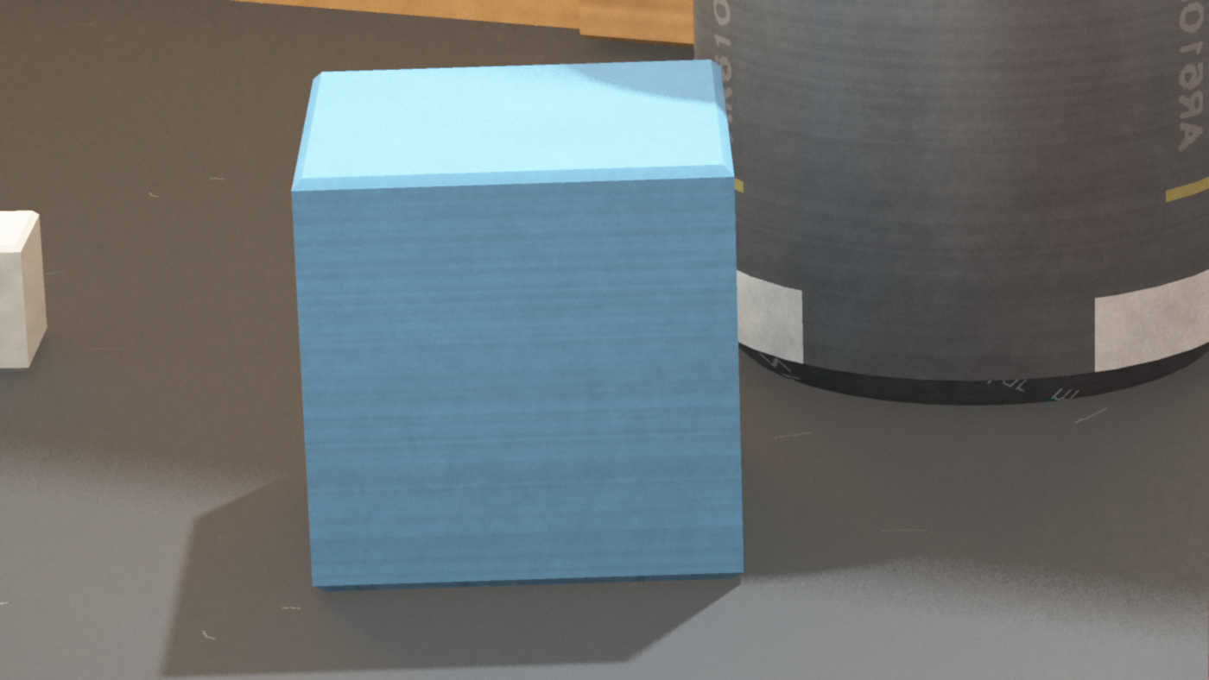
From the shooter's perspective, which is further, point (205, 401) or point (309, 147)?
point (205, 401)

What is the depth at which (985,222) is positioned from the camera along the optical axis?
2.339 ft

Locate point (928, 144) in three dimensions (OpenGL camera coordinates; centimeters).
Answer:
(4.8, 2.9, -71.0)

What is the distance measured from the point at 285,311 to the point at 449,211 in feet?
0.483

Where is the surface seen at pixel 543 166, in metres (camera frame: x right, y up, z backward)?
(-0.008, 0.023, -0.644)

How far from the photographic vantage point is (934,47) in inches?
27.77

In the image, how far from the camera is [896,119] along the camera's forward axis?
711 mm

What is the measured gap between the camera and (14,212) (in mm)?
770

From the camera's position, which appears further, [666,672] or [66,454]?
[66,454]

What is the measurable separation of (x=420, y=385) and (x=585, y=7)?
0.993ft

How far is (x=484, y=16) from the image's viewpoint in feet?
3.184

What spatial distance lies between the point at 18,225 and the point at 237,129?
0.137m

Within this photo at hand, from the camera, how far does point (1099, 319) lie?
720mm

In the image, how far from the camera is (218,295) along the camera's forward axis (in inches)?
31.30

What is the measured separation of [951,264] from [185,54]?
0.276 metres

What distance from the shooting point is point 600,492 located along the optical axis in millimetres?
655
